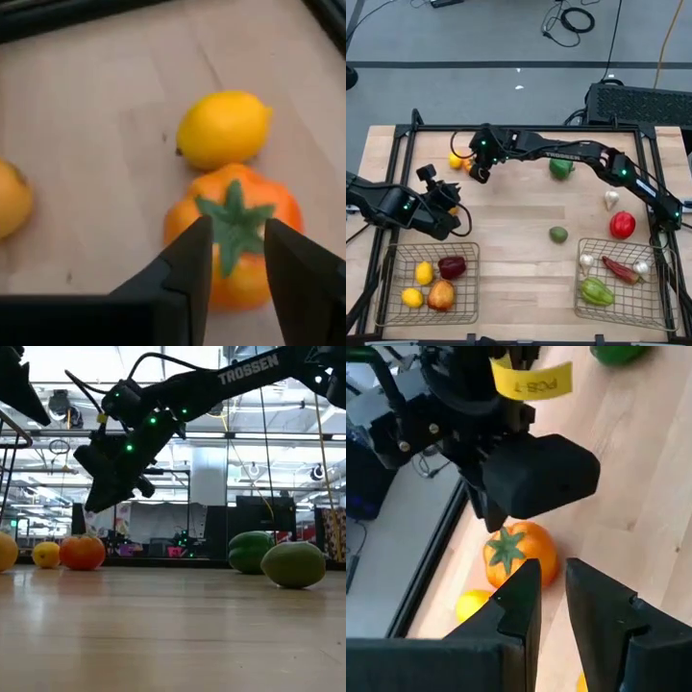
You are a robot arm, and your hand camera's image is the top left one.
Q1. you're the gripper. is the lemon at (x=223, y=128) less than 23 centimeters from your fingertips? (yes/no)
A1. yes

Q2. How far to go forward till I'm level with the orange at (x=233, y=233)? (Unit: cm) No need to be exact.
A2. Roughly 4 centimeters ahead of the tips.

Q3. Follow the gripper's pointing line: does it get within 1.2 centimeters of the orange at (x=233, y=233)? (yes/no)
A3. no

